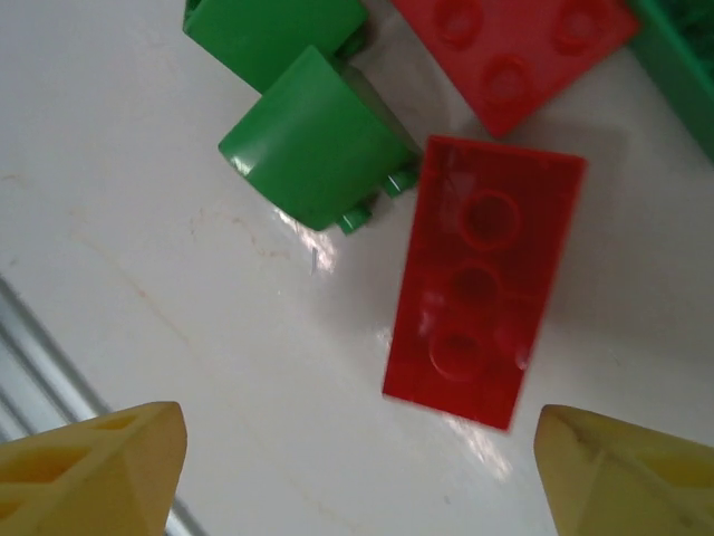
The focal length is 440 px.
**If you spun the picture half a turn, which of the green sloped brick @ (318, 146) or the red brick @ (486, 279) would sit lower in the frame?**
The green sloped brick

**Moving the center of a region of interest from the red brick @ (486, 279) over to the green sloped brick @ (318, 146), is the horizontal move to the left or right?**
Left

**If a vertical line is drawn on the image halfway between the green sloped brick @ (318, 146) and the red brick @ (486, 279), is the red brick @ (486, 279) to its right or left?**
Right

